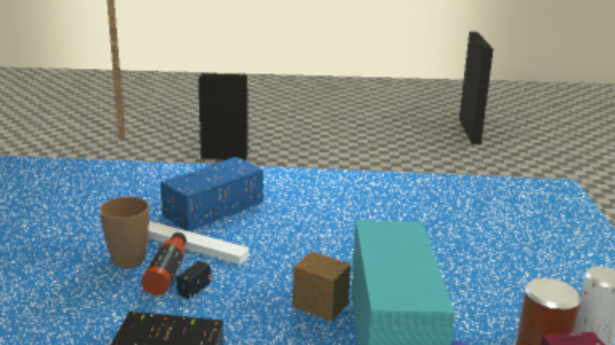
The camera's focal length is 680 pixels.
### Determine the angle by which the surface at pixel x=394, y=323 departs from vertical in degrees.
0

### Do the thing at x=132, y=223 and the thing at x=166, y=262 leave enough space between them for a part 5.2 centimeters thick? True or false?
False.

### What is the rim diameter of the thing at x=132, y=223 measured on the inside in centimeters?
8.2

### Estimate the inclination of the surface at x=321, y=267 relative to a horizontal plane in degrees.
2

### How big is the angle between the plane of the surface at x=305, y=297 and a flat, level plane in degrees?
90

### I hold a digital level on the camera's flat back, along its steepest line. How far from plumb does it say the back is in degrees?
24

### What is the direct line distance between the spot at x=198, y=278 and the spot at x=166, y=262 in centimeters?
6.3

